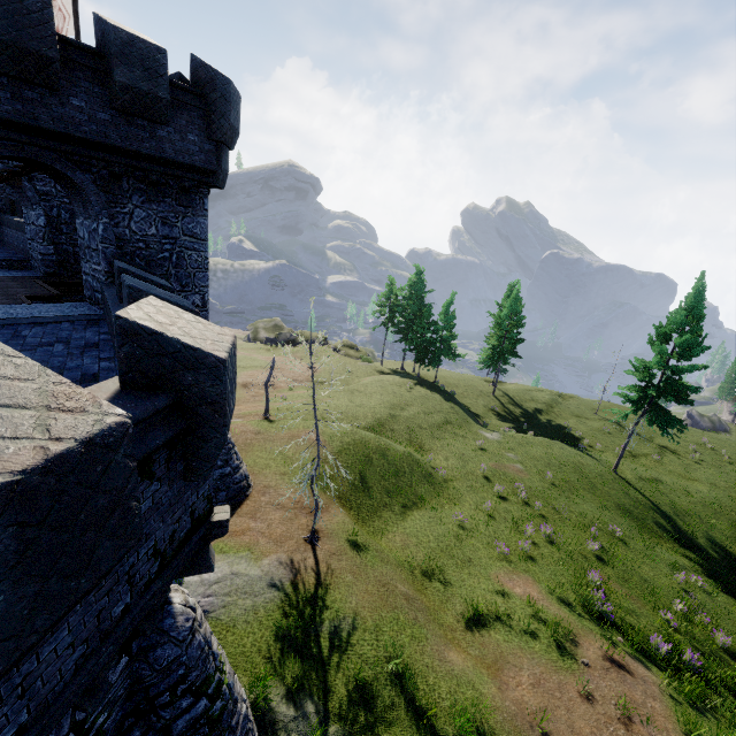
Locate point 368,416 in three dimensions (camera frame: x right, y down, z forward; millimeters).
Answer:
(46, 3916, 29484)

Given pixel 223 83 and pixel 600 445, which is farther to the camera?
pixel 600 445

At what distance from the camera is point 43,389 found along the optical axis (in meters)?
2.80

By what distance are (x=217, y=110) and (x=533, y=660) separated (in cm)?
2054

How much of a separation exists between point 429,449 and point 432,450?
27cm

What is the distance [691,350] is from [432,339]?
74.5 feet

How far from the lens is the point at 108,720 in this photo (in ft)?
17.3

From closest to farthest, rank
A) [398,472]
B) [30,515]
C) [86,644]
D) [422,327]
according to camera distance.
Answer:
[30,515] < [86,644] < [398,472] < [422,327]

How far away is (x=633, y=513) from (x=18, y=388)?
31.5 metres

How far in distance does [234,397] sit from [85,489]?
333 cm

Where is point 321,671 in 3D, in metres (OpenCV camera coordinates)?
(-1.28, 8.34, 10.12)

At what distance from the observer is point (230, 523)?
14.5 m

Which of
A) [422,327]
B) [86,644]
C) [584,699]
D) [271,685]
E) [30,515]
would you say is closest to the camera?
[30,515]

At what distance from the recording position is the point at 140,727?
5812mm

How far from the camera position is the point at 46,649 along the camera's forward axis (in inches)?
136

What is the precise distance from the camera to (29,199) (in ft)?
50.5

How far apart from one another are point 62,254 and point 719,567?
39394mm

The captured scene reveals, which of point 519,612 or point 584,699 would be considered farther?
point 519,612

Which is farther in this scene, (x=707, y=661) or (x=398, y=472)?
(x=398, y=472)

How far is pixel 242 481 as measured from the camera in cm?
1616

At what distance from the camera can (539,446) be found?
3025 cm

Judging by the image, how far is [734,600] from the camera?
779 inches

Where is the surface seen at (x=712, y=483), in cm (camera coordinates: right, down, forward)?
(2906, 975, 3105)
